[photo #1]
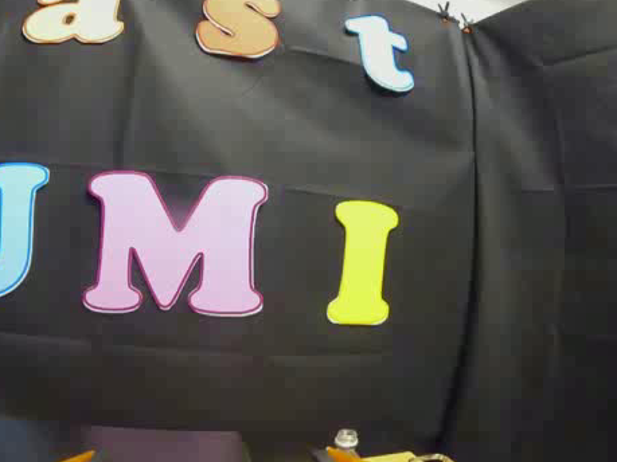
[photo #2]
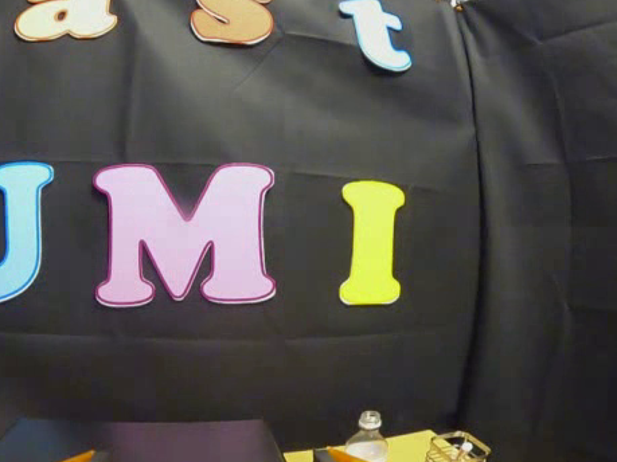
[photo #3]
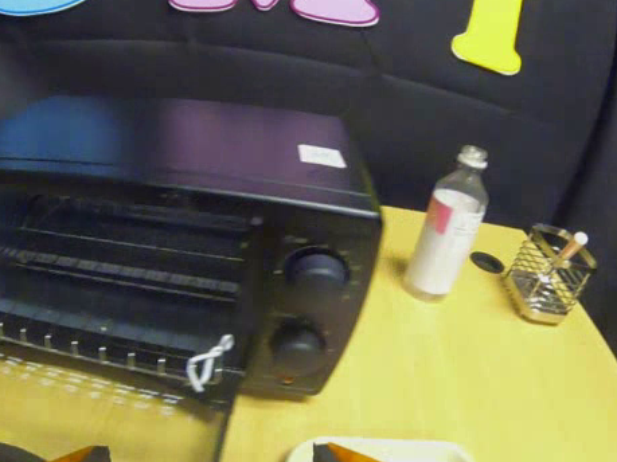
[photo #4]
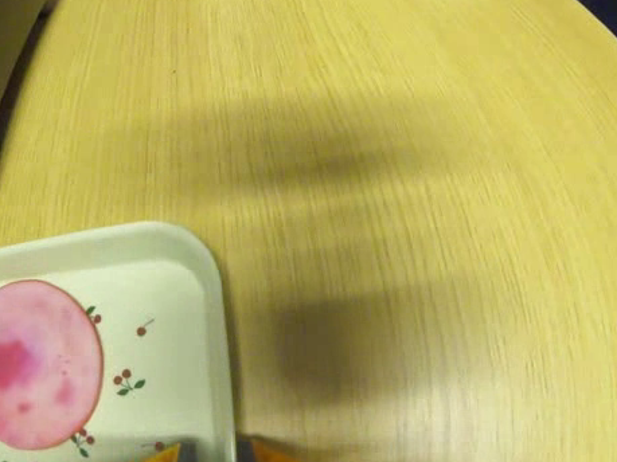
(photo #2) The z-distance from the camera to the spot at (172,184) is 32 inches.
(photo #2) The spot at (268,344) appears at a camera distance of 34 inches.
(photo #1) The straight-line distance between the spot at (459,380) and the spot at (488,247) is 16 inches.
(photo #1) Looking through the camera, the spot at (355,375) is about 37 inches away.
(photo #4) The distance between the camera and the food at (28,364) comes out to 6 inches.
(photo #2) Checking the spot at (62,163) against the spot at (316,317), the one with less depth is the spot at (62,163).
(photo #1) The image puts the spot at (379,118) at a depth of 41 inches.
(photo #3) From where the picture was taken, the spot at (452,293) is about 20 inches away.
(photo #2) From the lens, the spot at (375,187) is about 39 inches away.
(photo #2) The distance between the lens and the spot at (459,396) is 42 inches.
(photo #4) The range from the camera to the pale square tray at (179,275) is 7 inches.
